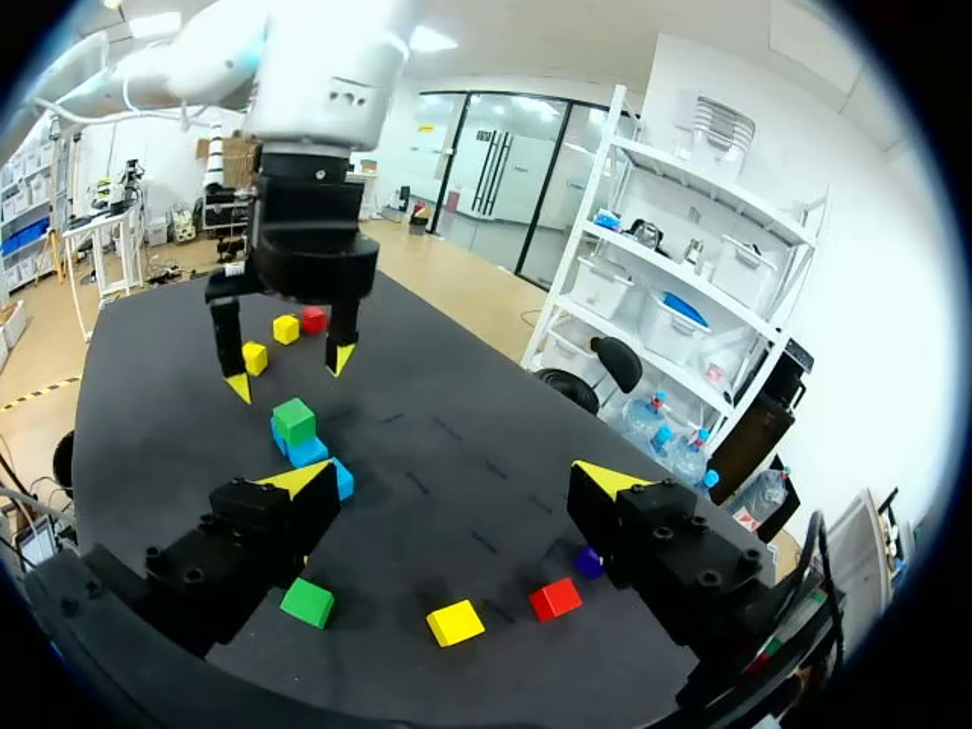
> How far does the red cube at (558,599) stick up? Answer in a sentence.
In this pose, the height of the red cube at (558,599) is 3.0 cm.
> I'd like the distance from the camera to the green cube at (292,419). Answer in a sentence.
Judging by eye, the green cube at (292,419) is 25.4 cm from the camera.
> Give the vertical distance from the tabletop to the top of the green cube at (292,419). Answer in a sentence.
The top of the green cube at (292,419) is 5.9 cm above the tabletop.
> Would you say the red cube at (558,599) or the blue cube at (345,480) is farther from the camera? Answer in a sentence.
Comparing the blue cube at (345,480) and the red cube at (558,599), the more distant object is the blue cube.
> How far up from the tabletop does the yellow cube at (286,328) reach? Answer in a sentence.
In this pose, the height of the yellow cube at (286,328) is 3.0 cm.
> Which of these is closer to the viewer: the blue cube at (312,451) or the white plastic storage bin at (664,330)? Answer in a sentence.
The blue cube at (312,451) and the white plastic storage bin at (664,330) differ in depth, and the closer of them is the blue cube.
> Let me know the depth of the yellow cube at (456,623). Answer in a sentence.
The z-distance from the camera to the yellow cube at (456,623) is 17.0 cm.
